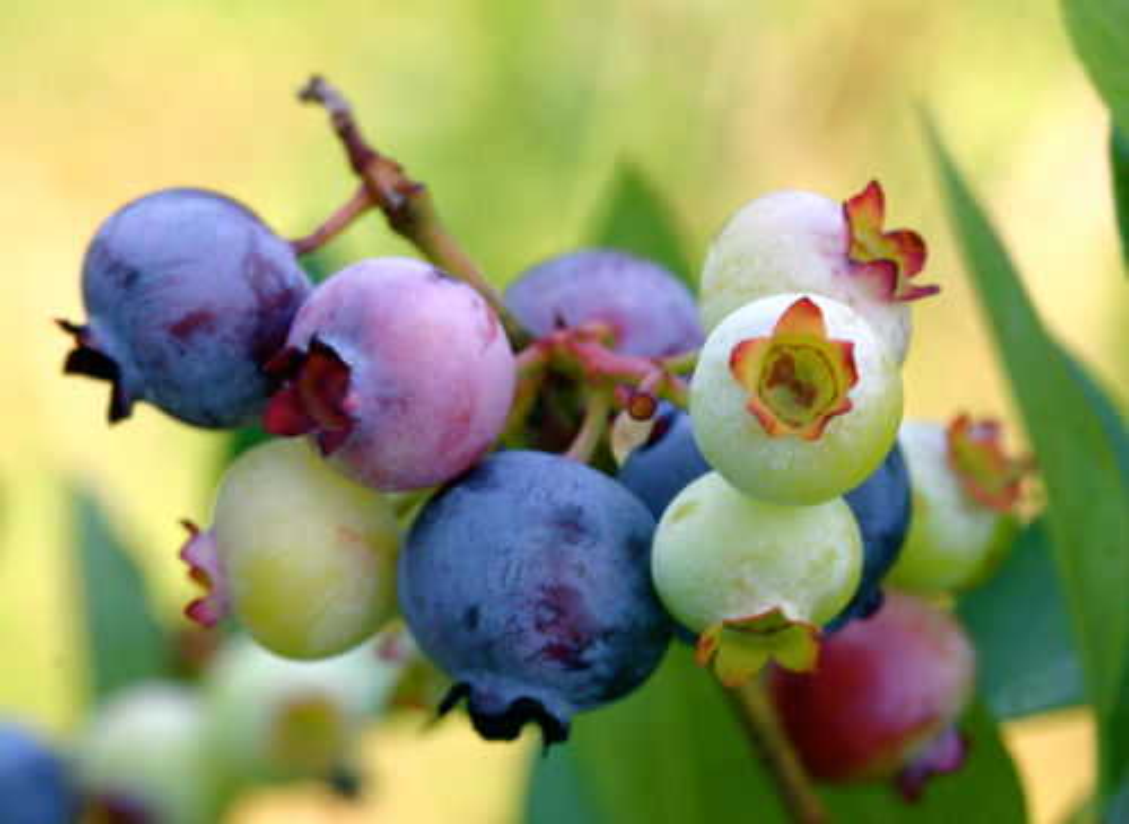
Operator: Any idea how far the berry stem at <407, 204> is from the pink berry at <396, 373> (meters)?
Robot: 0.014 m
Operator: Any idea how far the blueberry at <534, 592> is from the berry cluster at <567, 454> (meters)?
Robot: 0.010 m
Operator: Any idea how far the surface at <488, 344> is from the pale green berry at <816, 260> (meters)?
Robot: 0.019 m
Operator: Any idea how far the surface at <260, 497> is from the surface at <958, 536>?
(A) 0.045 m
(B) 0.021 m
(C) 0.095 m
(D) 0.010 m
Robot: A
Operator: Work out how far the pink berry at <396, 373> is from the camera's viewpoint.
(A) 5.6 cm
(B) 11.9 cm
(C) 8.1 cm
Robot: B
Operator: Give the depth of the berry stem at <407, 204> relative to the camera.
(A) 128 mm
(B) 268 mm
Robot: A
